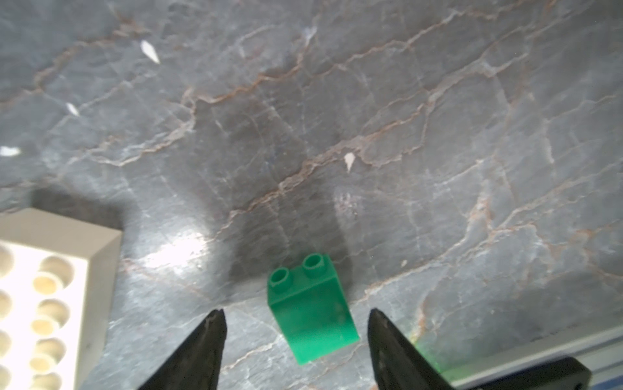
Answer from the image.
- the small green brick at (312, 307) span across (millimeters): 31
